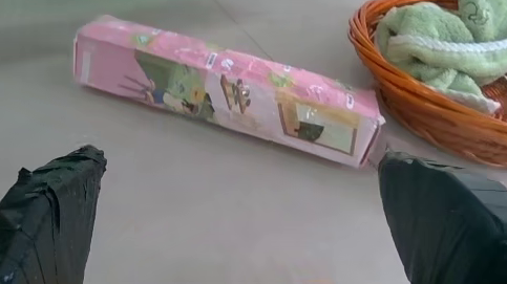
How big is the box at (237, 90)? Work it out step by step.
True size ~ 26.4 cm
Opposite edges: (76, 42), (377, 133)
Size in the image = sqrt((377 - 76)**2 + (133 - 42)**2) = 314 px
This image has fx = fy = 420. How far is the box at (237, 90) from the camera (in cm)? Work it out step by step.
Depth = focal length * true size / size in the image = 420 * 26.4 / 314 = 35.3 cm
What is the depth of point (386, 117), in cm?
41.5
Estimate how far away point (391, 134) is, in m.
0.396
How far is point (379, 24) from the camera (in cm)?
44.9
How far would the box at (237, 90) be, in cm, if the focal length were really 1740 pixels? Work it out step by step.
Depth = focal length * true size / size in the image = 1740 * 26.4 / 314 = 146.3 cm
